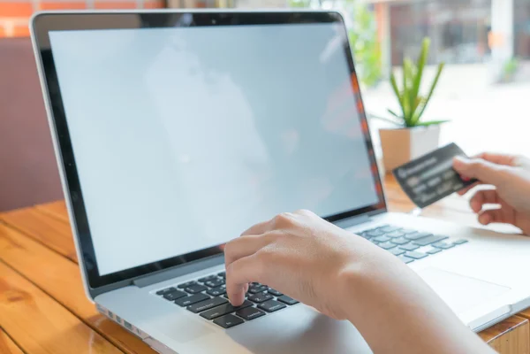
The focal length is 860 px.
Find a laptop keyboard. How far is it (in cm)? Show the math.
Position in the image: (273, 299)
Opposite edges: (156, 294), (466, 241)
Size in pixels = sqrt((466 - 156)^2 + (294 - 241)^2) = 314 px
True size: about 26.4 cm
Depth = focal length * true size / size in pixels = 860 * 26.4 / 314 = 72.3 cm
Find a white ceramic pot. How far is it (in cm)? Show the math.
Position in the image: (407, 144)
Opposite edges: (382, 153), (439, 133)
Size in pixels = sqrt((439 - 382)^2 + (153 - 133)^2) = 60 px
True size: about 8.4 cm
Depth = focal length * true size / size in pixels = 860 * 8.4 / 60 = 120.4 cm
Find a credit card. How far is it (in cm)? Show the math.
Position in the image: (431, 176)
Opposite edges: (403, 188), (465, 155)
Size in pixels = sqrt((465 - 403)^2 + (188 - 155)^2) = 70 px
True size: about 7.8 cm
Depth = focal length * true size / size in pixels = 860 * 7.8 / 70 = 95.8 cm
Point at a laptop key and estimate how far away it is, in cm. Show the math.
Position in the image: (223, 310)
Opposite edges: (200, 316), (253, 303)
Size in pixels = sqrt((253 - 200)^2 + (316 - 303)^2) = 55 px
True size: about 4.3 cm
Depth = focal length * true size / size in pixels = 860 * 4.3 / 55 = 67.2 cm
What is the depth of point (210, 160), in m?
0.83
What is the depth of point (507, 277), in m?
0.73
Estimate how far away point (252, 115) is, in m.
0.87
